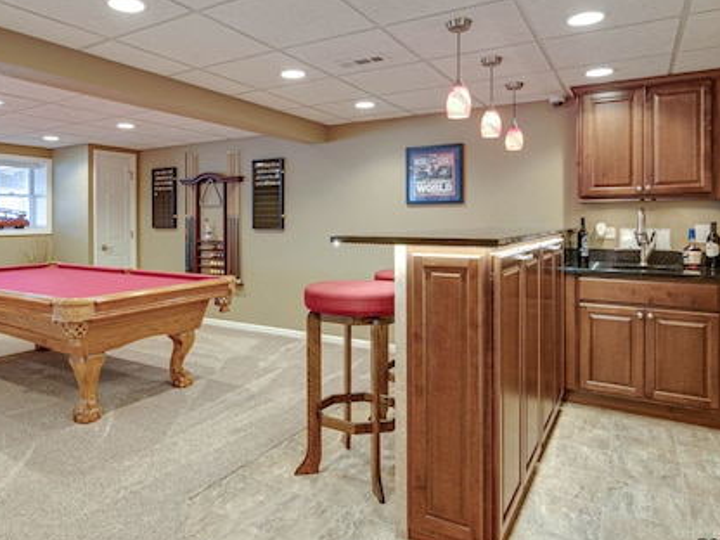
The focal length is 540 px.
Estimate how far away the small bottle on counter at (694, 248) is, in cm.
368.2
